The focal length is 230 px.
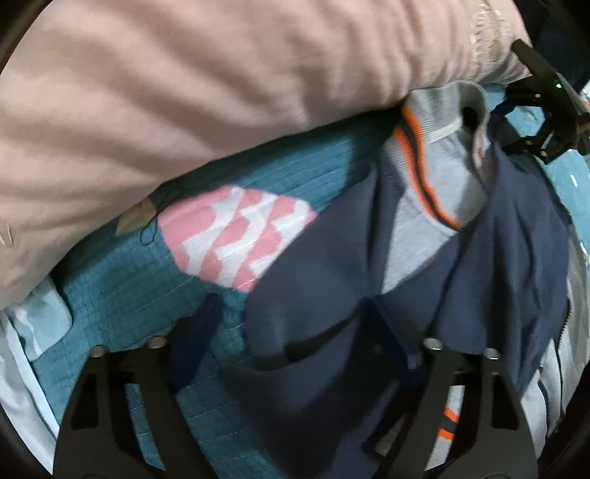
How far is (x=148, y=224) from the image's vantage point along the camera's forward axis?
12.0 centimetres

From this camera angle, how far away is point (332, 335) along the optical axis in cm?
10.6

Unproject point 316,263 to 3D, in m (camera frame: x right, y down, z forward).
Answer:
(0.011, 0.014, 0.118)

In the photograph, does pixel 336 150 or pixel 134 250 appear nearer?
pixel 134 250

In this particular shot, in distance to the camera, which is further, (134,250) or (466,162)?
(466,162)

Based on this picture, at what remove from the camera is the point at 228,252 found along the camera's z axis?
117 millimetres

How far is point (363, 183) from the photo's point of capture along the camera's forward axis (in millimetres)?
135

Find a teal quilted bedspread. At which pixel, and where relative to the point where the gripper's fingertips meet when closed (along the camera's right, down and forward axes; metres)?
[122, 295], offset (-0.103, 0.000, -0.026)

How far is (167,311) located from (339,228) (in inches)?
4.18

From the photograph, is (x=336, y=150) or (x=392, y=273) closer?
(x=392, y=273)

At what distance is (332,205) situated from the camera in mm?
129

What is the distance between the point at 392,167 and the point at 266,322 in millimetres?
126

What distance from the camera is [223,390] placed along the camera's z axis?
0.093 metres

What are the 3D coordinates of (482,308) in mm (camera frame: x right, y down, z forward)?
(130, 49, 111)

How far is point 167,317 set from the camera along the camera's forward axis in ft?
0.339

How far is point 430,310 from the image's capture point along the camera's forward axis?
0.111m

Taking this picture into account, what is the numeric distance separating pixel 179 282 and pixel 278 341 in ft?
0.200

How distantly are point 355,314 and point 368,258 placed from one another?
0.103 ft

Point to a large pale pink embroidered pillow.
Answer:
[221,92]
